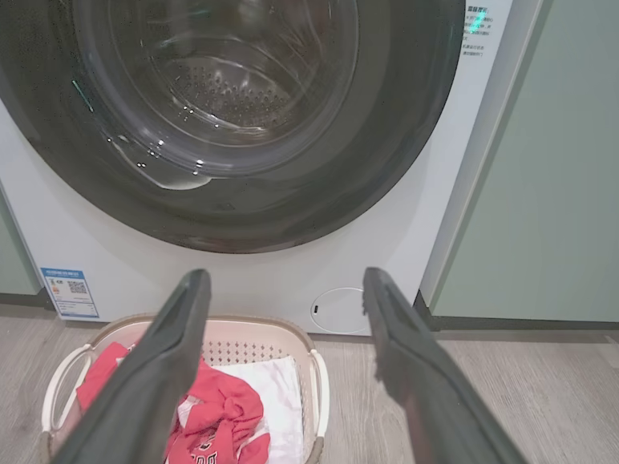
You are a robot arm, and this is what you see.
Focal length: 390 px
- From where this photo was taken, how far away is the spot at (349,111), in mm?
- The depth is 438 mm.
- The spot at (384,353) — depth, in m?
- Looks like 0.086 m.
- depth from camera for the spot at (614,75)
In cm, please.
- The spot at (614,75) sits about 44.7 cm away.
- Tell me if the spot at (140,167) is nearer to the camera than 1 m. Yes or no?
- Yes
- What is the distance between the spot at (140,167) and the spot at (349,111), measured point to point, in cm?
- It's about 26.1 cm.
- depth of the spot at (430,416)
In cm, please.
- The depth is 6.7 cm.
